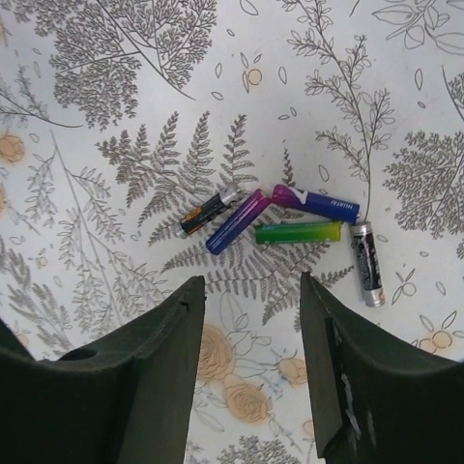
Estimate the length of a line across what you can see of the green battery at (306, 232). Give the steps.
Physical size: about 4.3 cm
Edges: (255, 235), (340, 231)
Size in pixels = sqrt((340 - 255)^2 + (235 - 231)^2) = 85 px
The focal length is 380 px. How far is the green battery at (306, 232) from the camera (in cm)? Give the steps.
Depth = focal length * physical size / size in pixels = 380 * 4.3 / 85 = 19.2 cm
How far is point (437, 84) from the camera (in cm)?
16.8
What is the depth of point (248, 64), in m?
0.187
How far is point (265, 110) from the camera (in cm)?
19.0
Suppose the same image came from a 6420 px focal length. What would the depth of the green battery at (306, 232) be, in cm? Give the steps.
Depth = focal length * physical size / size in pixels = 6420 * 4.3 / 85 = 324.8 cm
